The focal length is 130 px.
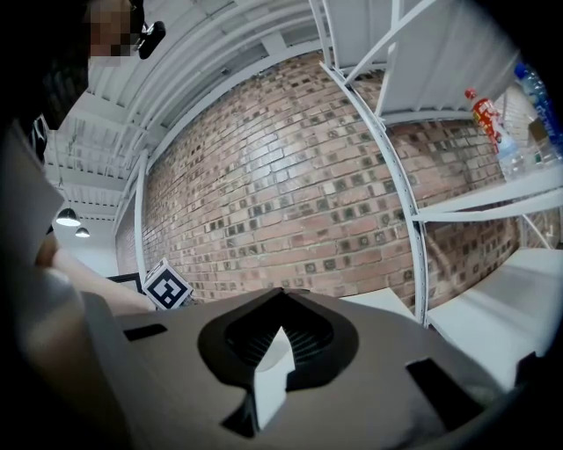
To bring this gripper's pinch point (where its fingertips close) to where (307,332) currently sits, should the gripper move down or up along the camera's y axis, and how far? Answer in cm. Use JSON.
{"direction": "down", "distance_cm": 1.7}

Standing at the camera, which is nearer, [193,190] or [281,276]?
[281,276]

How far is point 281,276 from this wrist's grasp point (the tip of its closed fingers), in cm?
50.9

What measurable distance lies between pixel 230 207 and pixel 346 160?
0.62m

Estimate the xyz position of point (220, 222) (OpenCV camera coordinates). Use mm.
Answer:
(-357, 0, 725)

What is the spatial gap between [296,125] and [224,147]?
1.561 feet

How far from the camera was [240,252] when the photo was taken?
0.66 metres

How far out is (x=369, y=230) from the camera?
460 millimetres

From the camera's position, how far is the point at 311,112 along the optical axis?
0.56 meters

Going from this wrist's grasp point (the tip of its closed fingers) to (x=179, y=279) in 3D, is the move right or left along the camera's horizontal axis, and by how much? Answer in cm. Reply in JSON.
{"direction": "left", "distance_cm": 16.8}

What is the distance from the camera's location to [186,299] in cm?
18.6

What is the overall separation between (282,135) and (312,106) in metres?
0.23

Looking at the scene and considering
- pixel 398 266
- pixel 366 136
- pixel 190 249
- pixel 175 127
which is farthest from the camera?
pixel 175 127

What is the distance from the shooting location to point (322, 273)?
0.52m

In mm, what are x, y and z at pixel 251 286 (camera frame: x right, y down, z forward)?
(-160, 329, 633)

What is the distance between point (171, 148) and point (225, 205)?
1203 mm

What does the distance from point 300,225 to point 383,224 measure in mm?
337

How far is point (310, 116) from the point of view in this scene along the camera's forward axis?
560 millimetres

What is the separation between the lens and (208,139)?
0.83m

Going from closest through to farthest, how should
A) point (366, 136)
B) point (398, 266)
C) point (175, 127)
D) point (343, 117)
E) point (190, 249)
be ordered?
point (398, 266) < point (366, 136) < point (343, 117) < point (190, 249) < point (175, 127)

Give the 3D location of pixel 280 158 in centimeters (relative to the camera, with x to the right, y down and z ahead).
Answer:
(-1.0, -31.3, 60.8)

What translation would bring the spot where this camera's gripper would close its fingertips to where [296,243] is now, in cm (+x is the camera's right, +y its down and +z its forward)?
(6.6, 3.7, 45.5)

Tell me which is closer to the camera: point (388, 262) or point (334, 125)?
point (388, 262)

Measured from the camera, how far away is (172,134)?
1113 mm

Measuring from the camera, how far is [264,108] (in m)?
0.67

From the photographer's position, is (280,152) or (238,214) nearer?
(280,152)

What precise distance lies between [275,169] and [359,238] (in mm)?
482
